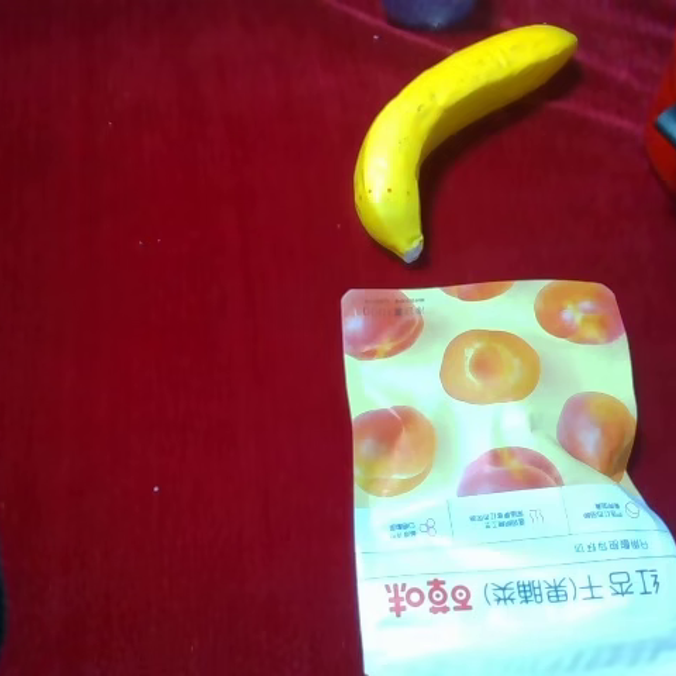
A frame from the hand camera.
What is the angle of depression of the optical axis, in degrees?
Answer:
Roughly 59°
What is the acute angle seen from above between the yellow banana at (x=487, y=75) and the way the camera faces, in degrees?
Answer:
Roughly 29°
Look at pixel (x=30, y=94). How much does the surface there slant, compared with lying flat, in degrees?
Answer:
Roughly 0°
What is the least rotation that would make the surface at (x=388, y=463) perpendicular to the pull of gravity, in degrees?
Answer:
Roughly 16°
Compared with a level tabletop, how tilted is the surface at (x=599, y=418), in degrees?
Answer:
Roughly 13°
